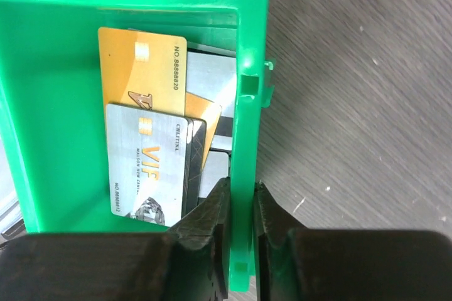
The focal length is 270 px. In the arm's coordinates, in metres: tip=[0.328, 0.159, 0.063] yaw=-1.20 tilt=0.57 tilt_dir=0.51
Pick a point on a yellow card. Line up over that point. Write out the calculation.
Yellow card: pixel (142, 56)
Going straight down, the gripper lands at: (249, 157)
Error right in the picture ≈ -0.061 m
Error up in the picture ≈ 0.069 m
Picture right, in the arm's axes = (cos(yaw), sin(yaw)) = (cos(-1.20), sin(-1.20)) = (0.362, -0.932)
Picture up, in the arm's axes = (-sin(yaw), cos(yaw)) = (0.932, 0.362)
Move = error right × picture right + error up × picture up = -0.061 × (0.362, -0.932) + 0.069 × (0.932, 0.362) = (0.042, 0.082) m
Target = tip + move = (0.328, 0.159) + (0.042, 0.082) = (0.370, 0.241) m
Length of the move = √(0.042² + 0.082²) = 0.092 m
Lined up before moving (within 0.02 m)? 0.092 ≥ 0.02, so no
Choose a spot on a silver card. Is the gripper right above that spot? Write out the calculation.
Silver card: pixel (146, 133)
Going straight down, the gripper lands at: (249, 157)
Error right in the picture ≈ -0.064 m
Error up in the picture ≈ 0.022 m
Picture right, in the arm's axes = (cos(yaw), sin(yaw)) = (cos(-1.20), sin(-1.20)) = (0.362, -0.932)
Picture up, in the arm's axes = (-sin(yaw), cos(yaw)) = (0.932, 0.362)
Move = error right × picture right + error up × picture up = -0.064 × (0.362, -0.932) + 0.022 × (0.932, 0.362) = (-0.003, 0.068) m
Target = tip + move = (0.328, 0.159) + (-0.003, 0.068) = (0.325, 0.227) m
Length of the move = √((-0.003)² + 0.068²) = 0.068 m
Lined up (within 0.02 m)? 0.068 ≥ 0.02, so no
